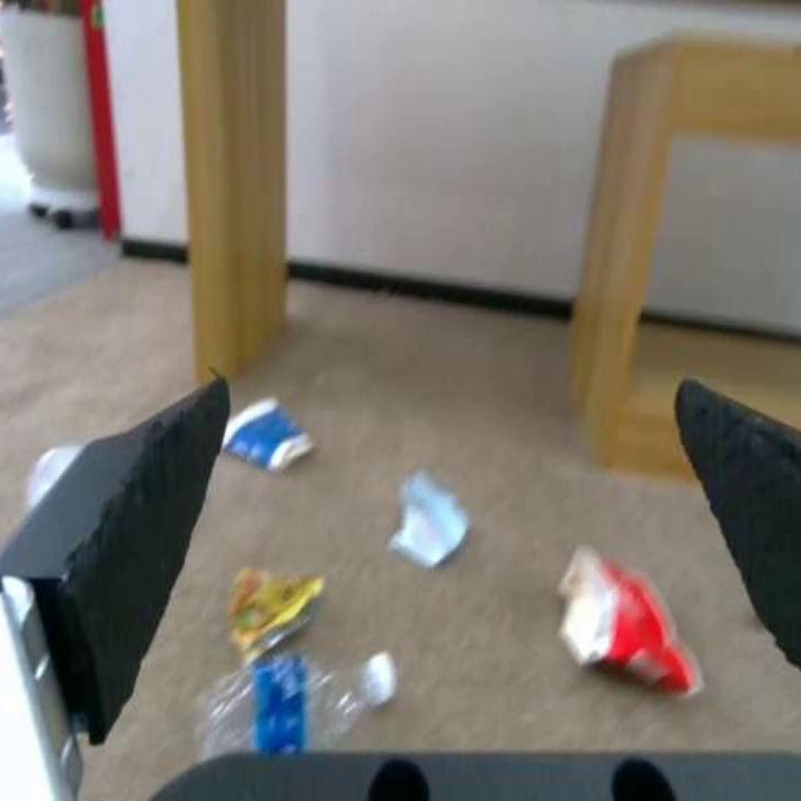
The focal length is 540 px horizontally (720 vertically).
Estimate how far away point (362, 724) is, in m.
0.485
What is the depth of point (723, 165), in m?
1.290
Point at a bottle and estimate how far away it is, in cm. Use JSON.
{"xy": [280, 704], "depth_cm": 43.7}
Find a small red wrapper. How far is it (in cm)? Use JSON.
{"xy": [617, 624], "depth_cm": 52.8}
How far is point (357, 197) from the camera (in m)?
1.441
